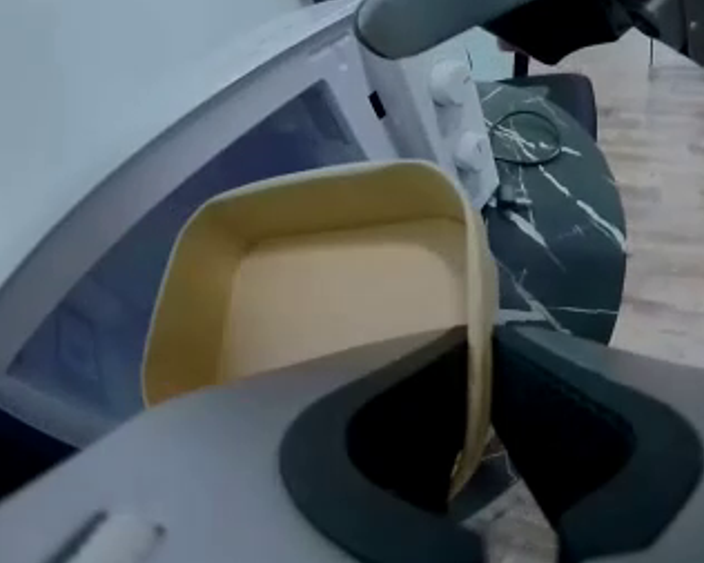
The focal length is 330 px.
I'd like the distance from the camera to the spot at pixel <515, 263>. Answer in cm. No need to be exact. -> 30 cm
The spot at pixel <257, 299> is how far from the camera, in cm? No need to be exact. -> 19 cm
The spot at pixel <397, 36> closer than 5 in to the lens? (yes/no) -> yes
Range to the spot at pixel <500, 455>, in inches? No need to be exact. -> 9 in
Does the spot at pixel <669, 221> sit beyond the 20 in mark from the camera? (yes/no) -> yes
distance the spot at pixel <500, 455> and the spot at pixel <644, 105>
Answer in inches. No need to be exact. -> 71 in
